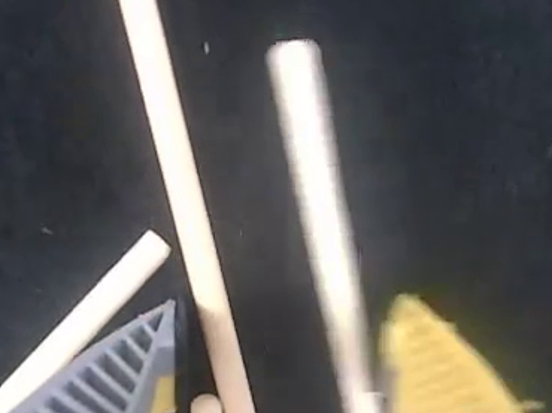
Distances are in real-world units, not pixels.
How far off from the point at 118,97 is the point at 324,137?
1.52 inches

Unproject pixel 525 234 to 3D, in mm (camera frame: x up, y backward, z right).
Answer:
(-6, -136, 49)

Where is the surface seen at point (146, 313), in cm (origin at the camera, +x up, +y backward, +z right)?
(-2.0, -12.6, -2.4)

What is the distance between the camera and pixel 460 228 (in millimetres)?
134

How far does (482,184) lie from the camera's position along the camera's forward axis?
134mm

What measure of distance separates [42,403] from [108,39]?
0.063 meters

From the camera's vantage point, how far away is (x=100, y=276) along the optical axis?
0.416 ft

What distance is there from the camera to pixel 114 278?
127 millimetres

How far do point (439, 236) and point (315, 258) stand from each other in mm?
25

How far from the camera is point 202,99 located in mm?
125

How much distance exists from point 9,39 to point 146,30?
0.024 metres

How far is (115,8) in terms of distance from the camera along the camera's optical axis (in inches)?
4.75

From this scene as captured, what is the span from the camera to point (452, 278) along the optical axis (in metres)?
0.136

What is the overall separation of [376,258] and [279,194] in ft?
0.076

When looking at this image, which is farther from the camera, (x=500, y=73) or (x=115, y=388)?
(x=500, y=73)

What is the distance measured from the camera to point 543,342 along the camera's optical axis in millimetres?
140

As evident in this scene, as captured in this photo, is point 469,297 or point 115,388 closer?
point 115,388

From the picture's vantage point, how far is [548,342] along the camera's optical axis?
0.140m

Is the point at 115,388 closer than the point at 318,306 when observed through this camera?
Yes

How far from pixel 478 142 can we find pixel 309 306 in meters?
0.045

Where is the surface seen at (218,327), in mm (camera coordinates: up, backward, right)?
(-24, -131, -11)
